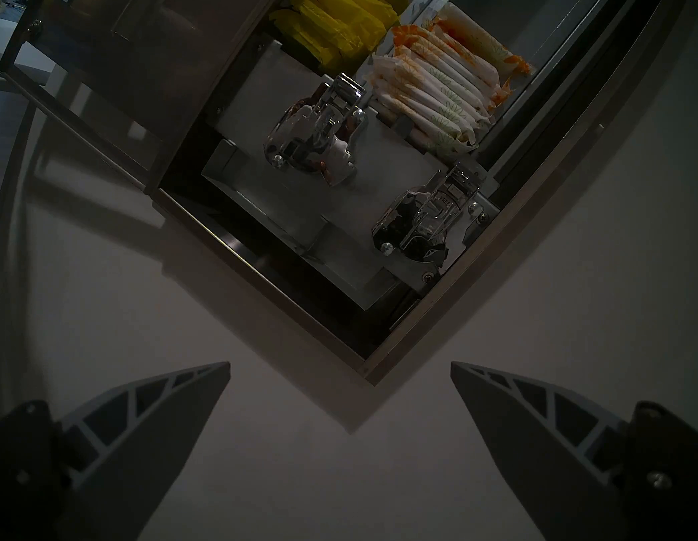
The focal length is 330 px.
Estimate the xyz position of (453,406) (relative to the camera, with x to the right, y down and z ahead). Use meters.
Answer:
(0.118, 0.153, 0.354)

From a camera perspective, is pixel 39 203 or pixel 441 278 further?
pixel 39 203

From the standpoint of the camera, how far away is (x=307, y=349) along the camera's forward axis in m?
0.371

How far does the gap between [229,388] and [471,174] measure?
367 millimetres

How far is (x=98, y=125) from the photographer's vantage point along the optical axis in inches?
14.39

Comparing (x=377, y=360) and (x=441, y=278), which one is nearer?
(x=441, y=278)

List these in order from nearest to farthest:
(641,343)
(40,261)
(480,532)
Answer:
(641,343) → (480,532) → (40,261)

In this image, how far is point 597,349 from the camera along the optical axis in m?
0.316

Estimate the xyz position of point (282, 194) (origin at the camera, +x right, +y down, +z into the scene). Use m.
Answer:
(-0.064, -0.074, 0.312)

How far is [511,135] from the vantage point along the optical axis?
0.897 ft

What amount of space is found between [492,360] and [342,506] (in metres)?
0.282

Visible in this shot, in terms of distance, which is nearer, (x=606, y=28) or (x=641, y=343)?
(x=606, y=28)

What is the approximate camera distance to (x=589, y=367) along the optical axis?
32.1cm

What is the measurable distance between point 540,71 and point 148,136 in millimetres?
418

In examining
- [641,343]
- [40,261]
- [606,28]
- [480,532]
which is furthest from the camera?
[40,261]

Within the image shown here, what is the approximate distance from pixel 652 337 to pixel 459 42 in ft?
1.177

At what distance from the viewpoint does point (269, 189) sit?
31.2 centimetres

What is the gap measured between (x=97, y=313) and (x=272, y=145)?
1.174ft

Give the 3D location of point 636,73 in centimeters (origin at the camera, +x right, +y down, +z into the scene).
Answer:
(28.7, -19.8, 25.9)

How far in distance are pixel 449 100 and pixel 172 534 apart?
74.6cm

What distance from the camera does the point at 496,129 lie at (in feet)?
0.893

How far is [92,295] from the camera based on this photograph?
41.0 centimetres

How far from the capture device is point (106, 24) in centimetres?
27.6
